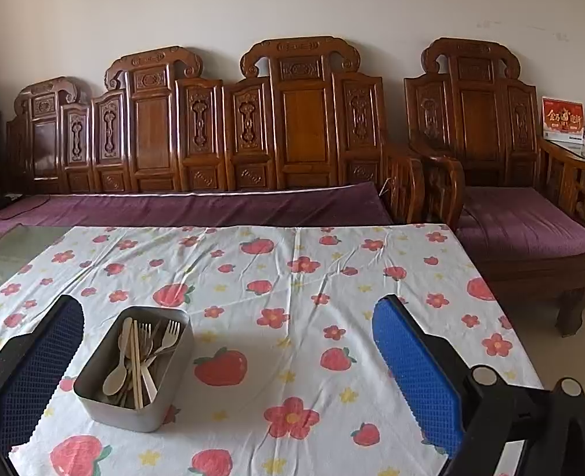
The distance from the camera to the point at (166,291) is 0.68 m.
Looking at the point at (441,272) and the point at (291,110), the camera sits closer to the point at (441,272).
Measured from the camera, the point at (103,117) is 1.52 m away.
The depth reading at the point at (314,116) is 1.45 m.
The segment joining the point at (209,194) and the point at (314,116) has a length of 0.56 m.
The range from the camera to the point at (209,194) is 1.49 m.
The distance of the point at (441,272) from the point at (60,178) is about 1.83 m.
